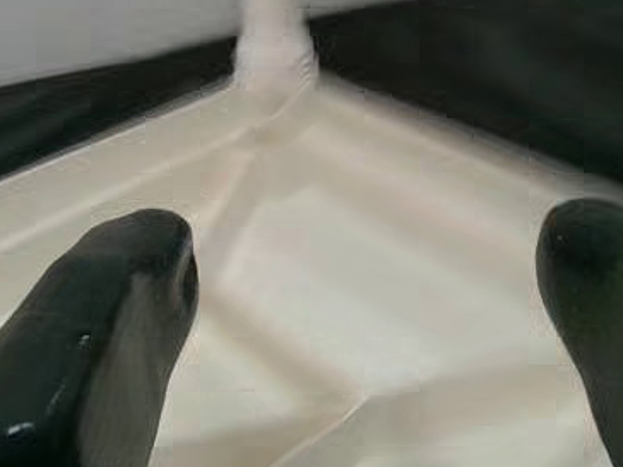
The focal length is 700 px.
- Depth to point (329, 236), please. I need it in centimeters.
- ~36.3 cm
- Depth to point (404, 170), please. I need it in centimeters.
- ~37.3 cm
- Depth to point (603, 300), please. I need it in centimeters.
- ~8.5 cm
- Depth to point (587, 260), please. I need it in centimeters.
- ~8.9 cm
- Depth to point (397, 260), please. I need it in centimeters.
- ~34.0 cm
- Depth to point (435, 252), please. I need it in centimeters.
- ~33.4 cm
